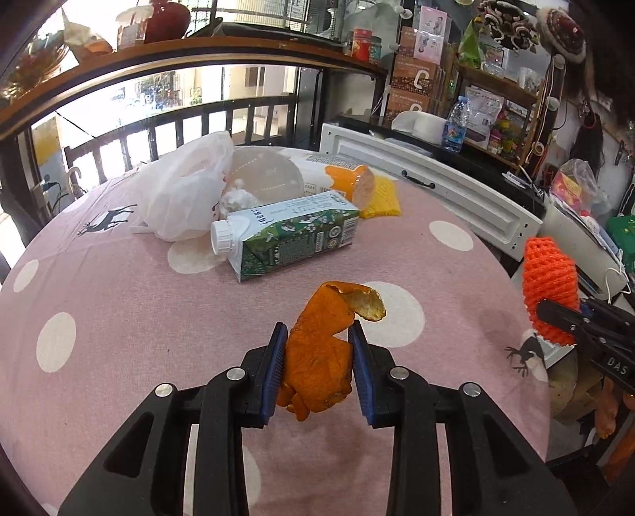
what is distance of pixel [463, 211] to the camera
Roughly 61.1cm from the viewpoint.
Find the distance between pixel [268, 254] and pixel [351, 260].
They're about 8.7cm apart.
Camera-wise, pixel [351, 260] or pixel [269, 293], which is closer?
I'd say pixel [269, 293].
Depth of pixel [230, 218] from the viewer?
It's roughly 19.2cm from the lens.
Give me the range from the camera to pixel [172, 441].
About 4.9cm.
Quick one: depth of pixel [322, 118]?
Depth: 123.8cm.
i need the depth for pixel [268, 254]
Approximately 19.6cm.
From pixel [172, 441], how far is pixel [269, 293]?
They're about 15.4cm apart.
